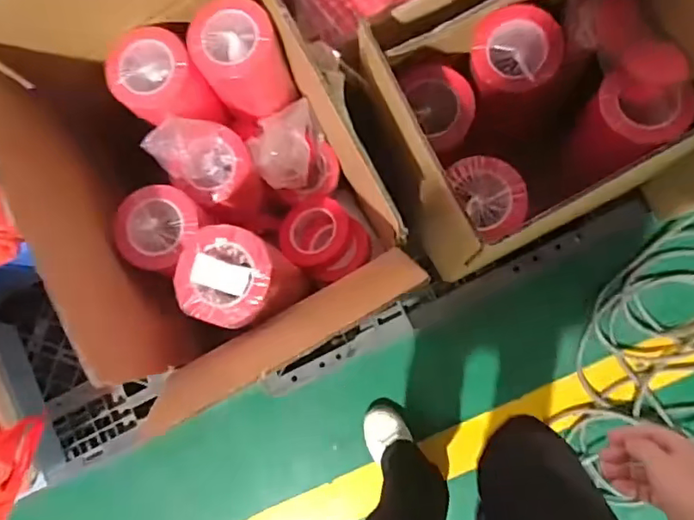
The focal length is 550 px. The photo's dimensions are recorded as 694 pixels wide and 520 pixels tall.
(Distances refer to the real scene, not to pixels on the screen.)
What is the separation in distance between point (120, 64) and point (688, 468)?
32.24 inches

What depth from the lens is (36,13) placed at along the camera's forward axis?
750mm

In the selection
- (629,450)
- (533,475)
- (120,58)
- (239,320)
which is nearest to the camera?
(629,450)

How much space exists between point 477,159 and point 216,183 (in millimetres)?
383

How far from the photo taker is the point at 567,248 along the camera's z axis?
1048mm

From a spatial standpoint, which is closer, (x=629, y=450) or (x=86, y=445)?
(x=629, y=450)

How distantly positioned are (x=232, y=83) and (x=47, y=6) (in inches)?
10.41

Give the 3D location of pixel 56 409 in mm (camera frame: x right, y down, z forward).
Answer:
(-584, 301, 1092)

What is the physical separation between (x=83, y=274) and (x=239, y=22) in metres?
0.416

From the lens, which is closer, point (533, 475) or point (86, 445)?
point (533, 475)

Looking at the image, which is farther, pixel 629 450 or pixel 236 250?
pixel 236 250

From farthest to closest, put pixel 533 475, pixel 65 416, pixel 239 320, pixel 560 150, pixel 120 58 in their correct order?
pixel 65 416
pixel 560 150
pixel 120 58
pixel 239 320
pixel 533 475

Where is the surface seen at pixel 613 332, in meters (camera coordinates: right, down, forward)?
(0.544, 0.148, 1.137)

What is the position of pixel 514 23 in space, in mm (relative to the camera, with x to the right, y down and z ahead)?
(226, -319, 757)

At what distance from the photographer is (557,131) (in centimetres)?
88.7

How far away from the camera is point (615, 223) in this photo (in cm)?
109.3

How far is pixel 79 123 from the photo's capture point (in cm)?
86.0

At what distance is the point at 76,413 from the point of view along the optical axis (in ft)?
3.598

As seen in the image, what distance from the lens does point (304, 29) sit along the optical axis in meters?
0.818

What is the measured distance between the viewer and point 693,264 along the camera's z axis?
112.9cm

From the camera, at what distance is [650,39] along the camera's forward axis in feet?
2.419

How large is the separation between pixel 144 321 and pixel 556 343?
78.5cm

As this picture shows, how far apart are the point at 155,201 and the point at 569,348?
0.846 m
